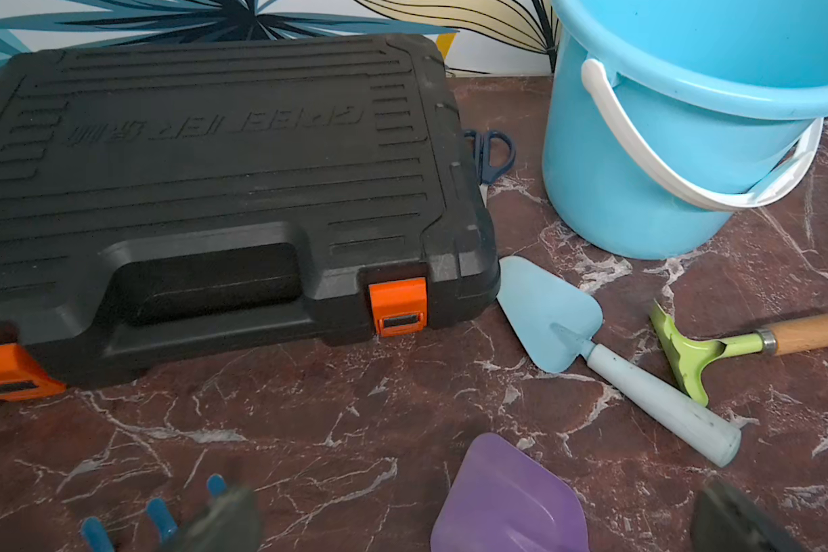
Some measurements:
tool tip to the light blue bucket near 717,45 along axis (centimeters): 36.4
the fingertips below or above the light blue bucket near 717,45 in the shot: below
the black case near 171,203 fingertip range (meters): 0.294
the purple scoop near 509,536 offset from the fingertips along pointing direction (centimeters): 10.3
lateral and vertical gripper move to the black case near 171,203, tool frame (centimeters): left 19.9 and down 2.5
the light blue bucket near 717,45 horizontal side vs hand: right
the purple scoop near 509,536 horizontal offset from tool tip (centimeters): right 2.1
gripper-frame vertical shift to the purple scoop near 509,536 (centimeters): down 17.7
